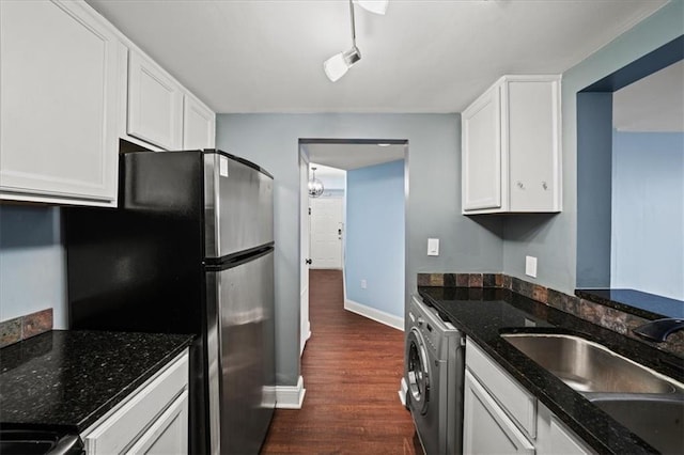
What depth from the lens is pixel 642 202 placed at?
246 centimetres

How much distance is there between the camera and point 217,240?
126 centimetres

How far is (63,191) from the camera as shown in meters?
1.02

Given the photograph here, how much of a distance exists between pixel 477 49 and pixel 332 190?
733cm

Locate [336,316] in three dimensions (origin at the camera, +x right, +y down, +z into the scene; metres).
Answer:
(-0.09, 1.34, 4.48)

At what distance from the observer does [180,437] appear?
1115mm

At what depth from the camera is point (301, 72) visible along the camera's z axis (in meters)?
1.68

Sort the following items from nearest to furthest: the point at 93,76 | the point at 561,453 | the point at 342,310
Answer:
the point at 561,453 → the point at 93,76 → the point at 342,310

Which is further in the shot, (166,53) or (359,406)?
(359,406)

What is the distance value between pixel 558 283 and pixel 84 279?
7.89ft

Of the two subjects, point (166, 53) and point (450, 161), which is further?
point (450, 161)

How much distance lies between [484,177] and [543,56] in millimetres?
693

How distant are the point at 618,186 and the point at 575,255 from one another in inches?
59.0

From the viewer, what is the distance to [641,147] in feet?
8.52

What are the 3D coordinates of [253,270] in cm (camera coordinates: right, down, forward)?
(-49, 24, 167)

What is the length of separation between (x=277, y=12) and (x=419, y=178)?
1.50m

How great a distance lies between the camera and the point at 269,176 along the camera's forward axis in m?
2.08

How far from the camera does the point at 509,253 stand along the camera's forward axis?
2232mm

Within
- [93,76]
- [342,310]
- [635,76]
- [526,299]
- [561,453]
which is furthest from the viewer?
[342,310]

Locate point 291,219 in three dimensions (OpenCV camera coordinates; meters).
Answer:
(-0.40, -0.06, 2.33)

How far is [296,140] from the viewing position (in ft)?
7.63

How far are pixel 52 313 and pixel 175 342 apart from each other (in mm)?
603

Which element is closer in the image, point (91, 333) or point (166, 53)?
point (91, 333)
